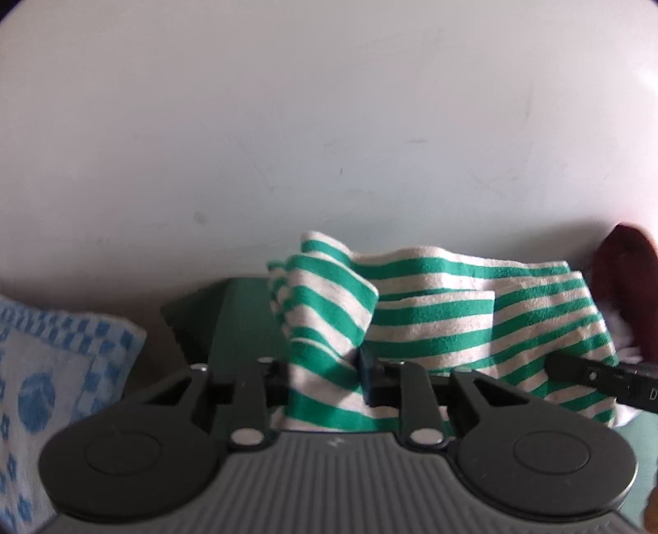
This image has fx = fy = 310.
Is it the case that the white wall at pixel [329, 123] is closer to the camera than the green-and-white striped garment at pixel [432, 304]? Return a boolean. False
How far is pixel [561, 214] beyond pixel [528, 292] as seen from the camera, in cm? Number only. 12.5
How far does the camera sit from pixel [446, 315], in cm? Number only. 14.7
Tell me which of pixel [380, 161] and pixel [235, 302] sits nearer to the lens. pixel [380, 161]
How far is pixel [269, 247] from me, looking through this camera, in cm? Number only. 30.5
